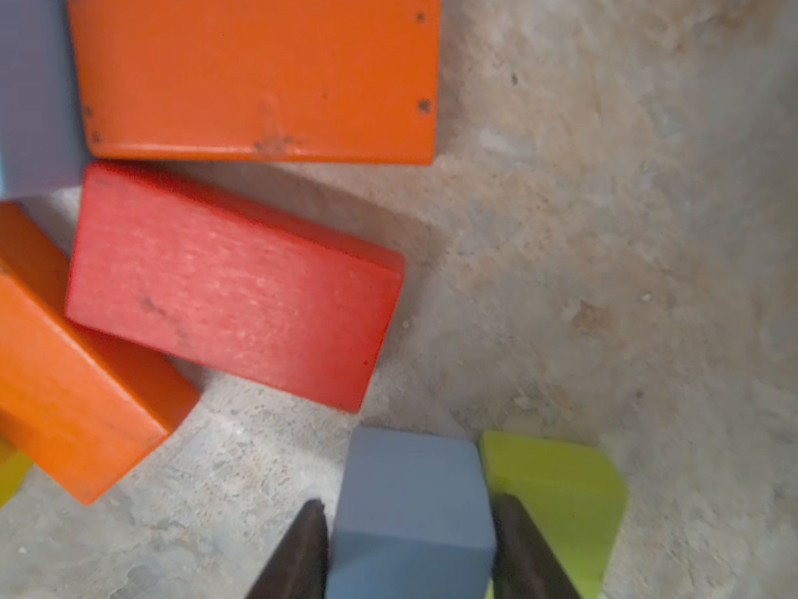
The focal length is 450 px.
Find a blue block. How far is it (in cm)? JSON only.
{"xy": [412, 544], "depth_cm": 8.0}
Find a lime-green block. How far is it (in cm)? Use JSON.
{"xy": [570, 488], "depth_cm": 9.7}
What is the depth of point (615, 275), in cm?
10.0
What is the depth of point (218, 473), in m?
0.115
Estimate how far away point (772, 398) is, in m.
0.106
